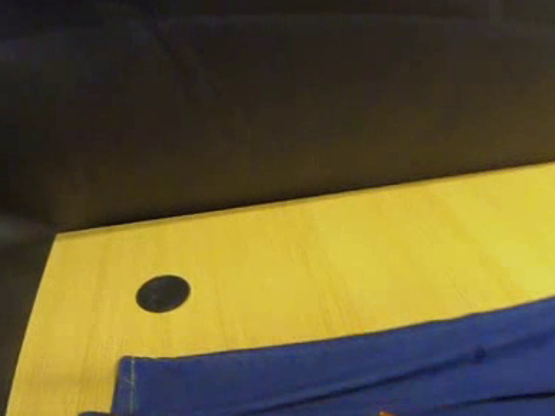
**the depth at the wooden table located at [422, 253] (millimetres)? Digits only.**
464

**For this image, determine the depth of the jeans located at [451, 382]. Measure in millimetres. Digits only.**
314

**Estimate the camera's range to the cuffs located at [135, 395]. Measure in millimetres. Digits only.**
319

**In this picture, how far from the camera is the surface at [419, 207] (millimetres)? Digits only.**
531

